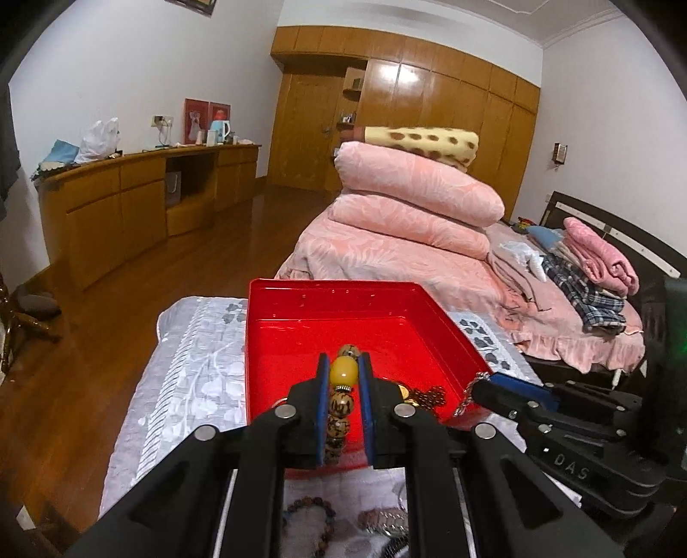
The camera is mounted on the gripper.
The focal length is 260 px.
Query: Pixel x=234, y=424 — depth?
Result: Maybe 21.4 centimetres.
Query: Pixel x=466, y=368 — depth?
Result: Maybe 28.5 centimetres.
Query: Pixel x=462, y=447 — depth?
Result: Maybe 6.3 centimetres.
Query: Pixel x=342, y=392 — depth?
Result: Maybe 10.6 centimetres.
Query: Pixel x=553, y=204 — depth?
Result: Maybe 196.6 centimetres.
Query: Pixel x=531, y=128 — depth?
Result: Maybe 226.9 centimetres.
